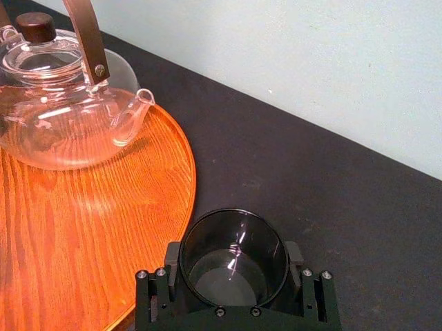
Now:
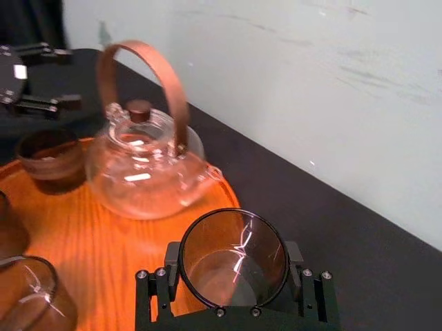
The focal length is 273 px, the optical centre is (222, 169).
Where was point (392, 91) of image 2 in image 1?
out of view
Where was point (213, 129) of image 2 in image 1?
[156, 68]
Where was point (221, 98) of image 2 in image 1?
[160, 29]
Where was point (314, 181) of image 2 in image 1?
[273, 111]
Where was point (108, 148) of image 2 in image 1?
[6, 83]
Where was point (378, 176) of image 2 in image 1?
[341, 93]
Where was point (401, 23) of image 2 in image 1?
out of view
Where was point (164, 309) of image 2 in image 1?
on the gripper
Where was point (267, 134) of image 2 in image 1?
[217, 64]
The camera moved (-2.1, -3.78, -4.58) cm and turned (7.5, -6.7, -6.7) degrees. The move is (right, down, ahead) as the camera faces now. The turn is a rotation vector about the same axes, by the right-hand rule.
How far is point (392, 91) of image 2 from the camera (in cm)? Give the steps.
Same point in image 1: out of view, so can't triangulate
Estimated depth ≈ 29.9 cm
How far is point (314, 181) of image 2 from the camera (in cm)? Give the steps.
Same point in image 1: (273, 111)
Lens distortion: small
With the camera's turn undone = (273, 111) rotated by (-7.5, 6.7, 6.7) degrees = (310, 155)
Shift in y = 155 - 181 = -26 px
Pixels from centre = 155 - 169 = -14 px
Depth = (focal length · move down - pixels from centre · move ahead) / shift = (273 · (-3.78) - (-14) · (-4.58)) / (-26) = (-1031.94 - 64.12) / (-26) = -1096.06 / (-26) = 42.2 cm
